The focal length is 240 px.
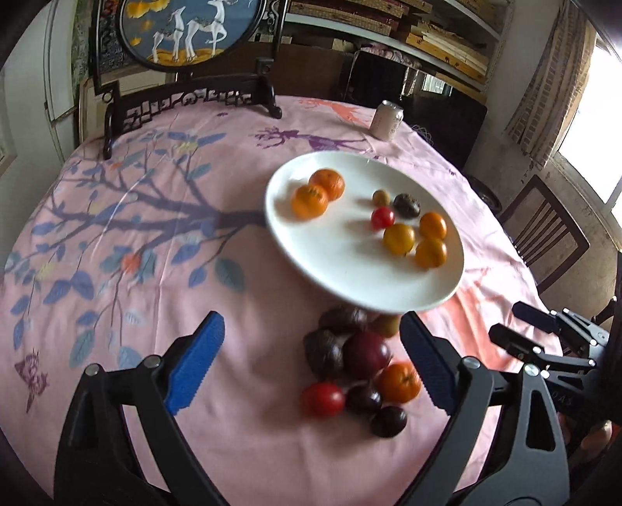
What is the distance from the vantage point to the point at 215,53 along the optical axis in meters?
0.337

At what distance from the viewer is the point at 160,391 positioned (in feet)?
0.184

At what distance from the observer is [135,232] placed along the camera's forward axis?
218 millimetres

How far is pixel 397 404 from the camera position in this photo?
161mm

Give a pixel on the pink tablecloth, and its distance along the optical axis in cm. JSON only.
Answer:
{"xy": [136, 241], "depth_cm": 21.1}

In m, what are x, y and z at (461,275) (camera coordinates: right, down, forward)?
(0.169, 0.032, 0.230)

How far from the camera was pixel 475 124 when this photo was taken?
1116mm

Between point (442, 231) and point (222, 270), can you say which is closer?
point (222, 270)

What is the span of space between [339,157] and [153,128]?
37.7 centimetres

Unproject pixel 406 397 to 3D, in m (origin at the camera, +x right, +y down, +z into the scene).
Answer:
(0.075, 0.119, 0.150)

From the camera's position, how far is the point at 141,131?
35.2 cm

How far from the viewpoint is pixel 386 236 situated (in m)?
0.256

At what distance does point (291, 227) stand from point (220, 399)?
0.593 ft

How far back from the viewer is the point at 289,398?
0.514 ft

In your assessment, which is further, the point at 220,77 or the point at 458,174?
the point at 458,174

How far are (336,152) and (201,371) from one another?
0.327 m

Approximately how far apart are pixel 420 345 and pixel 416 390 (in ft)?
0.335

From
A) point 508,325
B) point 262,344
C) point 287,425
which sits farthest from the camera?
point 508,325
